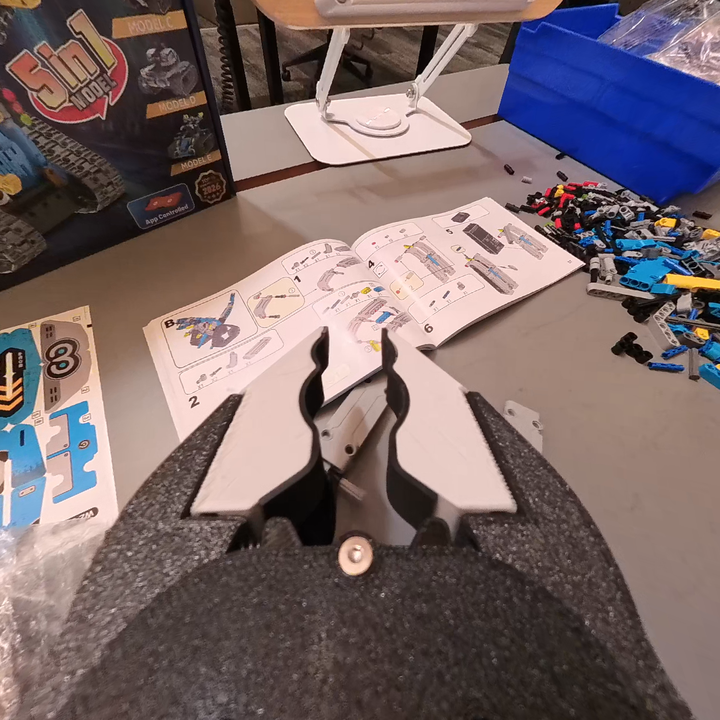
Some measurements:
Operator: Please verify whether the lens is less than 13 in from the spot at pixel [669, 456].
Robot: Yes
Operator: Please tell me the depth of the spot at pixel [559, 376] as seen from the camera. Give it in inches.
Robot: 8.9 in
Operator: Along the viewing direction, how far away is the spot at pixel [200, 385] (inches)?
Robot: 7.9 in
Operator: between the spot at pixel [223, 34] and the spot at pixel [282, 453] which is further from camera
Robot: The spot at pixel [223, 34]
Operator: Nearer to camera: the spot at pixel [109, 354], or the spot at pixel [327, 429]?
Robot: The spot at pixel [327, 429]
